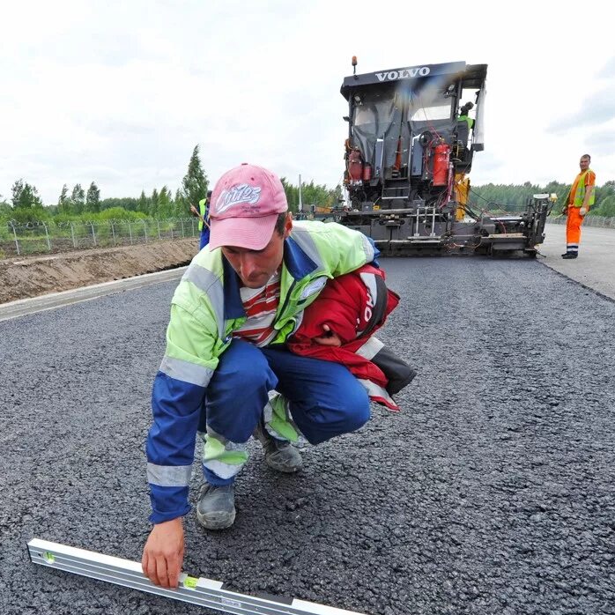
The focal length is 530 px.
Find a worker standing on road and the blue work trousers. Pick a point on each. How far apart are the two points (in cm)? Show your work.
Worker standing on road: at (244, 358), depth ≈ 135.2 cm
Blue work trousers: at (292, 380), depth ≈ 155.7 cm
Difference in the image plane ≈ 12.8 cm
Depth difference = 155.7 - 135.2 = 20.5 cm
Total distance = sqrt(difference in the image plane^2 + depth difference^2) = sqrt(12.8^2 + 20.5^2) = 24.2 cm
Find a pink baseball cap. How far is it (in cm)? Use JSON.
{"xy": [245, 208], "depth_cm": 117.2}
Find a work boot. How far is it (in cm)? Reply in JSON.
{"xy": [278, 452], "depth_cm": 165.1}
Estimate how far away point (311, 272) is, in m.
1.382
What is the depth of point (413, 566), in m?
1.252
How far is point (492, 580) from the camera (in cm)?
120.0
